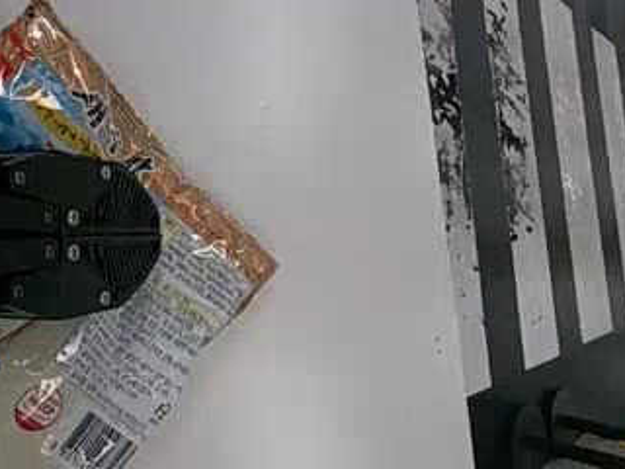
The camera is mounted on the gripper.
the spot at pixel (333, 237) depth from viewpoint - 31 cm.
measured distance the spot at pixel (299, 30) to the spot at pixel (305, 116) - 7 cm.
sensor-to-spot at pixel (299, 30) distance - 31 cm.
